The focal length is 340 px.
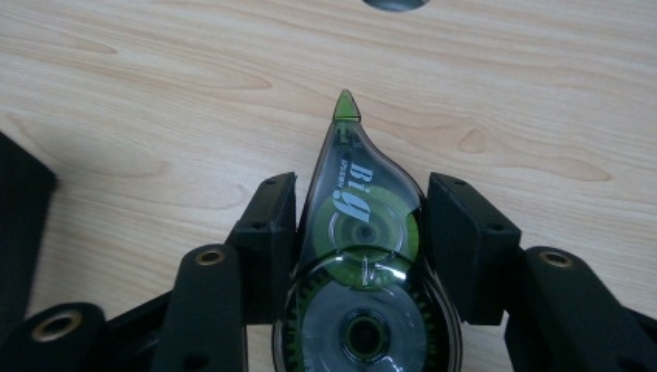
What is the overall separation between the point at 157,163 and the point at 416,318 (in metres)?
0.134

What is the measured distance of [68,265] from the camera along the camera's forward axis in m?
0.134

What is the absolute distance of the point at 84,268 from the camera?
0.437 ft

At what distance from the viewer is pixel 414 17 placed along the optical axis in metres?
0.199

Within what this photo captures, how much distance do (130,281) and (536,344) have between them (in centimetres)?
13.4

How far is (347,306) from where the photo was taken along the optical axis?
74 millimetres

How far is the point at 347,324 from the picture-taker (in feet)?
0.242

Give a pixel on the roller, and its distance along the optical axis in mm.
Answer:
[363,264], 77 mm

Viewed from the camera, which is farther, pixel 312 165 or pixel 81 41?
pixel 81 41

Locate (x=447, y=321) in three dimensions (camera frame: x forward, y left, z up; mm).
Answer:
(76, -27, -31)

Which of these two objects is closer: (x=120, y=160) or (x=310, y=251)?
(x=310, y=251)

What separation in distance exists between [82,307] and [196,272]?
1.8 cm

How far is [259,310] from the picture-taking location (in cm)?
7.4

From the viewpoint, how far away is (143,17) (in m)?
0.209

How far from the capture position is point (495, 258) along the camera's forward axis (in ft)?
0.230

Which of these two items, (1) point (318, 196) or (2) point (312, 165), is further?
(2) point (312, 165)

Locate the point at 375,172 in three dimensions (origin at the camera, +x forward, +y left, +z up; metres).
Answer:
(0.088, -0.012, 0.003)

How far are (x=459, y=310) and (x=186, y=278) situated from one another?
0.060m
